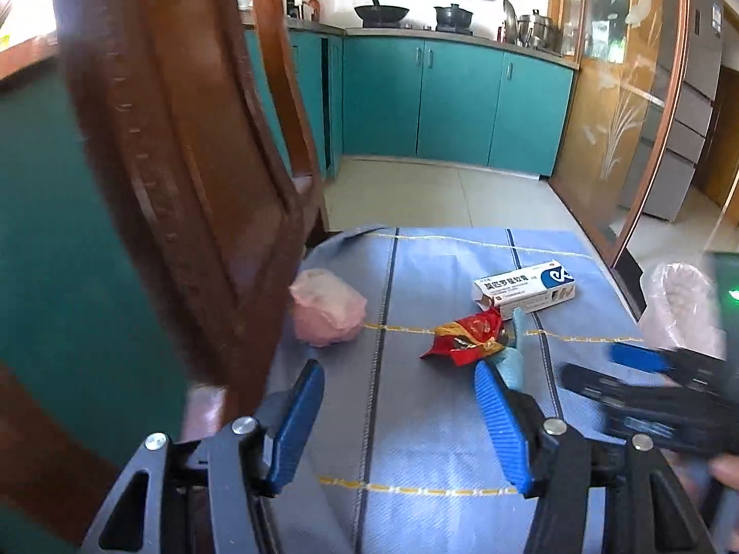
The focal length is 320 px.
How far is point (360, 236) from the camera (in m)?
0.42
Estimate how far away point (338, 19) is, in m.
1.48
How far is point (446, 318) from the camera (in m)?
0.32
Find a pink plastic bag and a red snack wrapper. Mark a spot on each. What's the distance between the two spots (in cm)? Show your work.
Pink plastic bag: at (329, 311), depth ~ 24.8 cm
Red snack wrapper: at (468, 339), depth ~ 25.2 cm
Gap in the image plane ~ 11.6 cm
Depth gap = 25.2 - 24.8 = 0.4 cm
Distance = sqrt(gap in the image plane**2 + depth gap**2) = sqrt(11.6**2 + 0.4**2) = 11.6 cm
